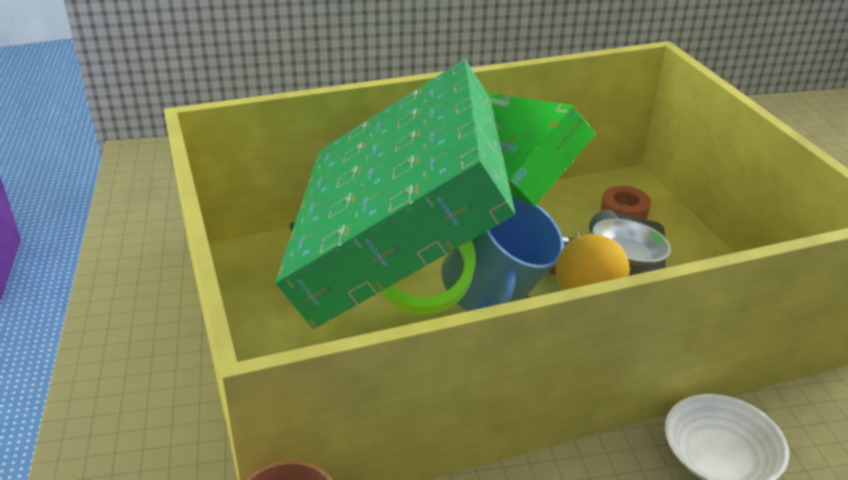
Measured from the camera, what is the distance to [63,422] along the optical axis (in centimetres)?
75.5

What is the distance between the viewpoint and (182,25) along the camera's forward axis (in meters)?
1.078

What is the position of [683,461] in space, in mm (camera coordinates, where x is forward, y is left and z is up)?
(703, -215, -183)

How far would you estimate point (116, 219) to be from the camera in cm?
100.5

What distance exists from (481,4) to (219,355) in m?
0.710

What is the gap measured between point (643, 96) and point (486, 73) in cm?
22.5

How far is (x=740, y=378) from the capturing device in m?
0.782

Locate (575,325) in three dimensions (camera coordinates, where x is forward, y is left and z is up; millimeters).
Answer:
(660, -118, -67)

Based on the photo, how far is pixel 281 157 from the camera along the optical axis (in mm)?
936

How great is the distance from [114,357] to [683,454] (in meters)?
0.535

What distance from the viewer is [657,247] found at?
0.843 metres

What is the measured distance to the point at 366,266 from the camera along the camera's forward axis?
649mm

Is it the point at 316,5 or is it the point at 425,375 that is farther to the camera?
the point at 316,5

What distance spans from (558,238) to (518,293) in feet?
0.216

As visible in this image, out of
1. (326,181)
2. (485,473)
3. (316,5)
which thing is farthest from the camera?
(316,5)

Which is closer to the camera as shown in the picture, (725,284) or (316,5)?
(725,284)

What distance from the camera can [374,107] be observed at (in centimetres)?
93.9
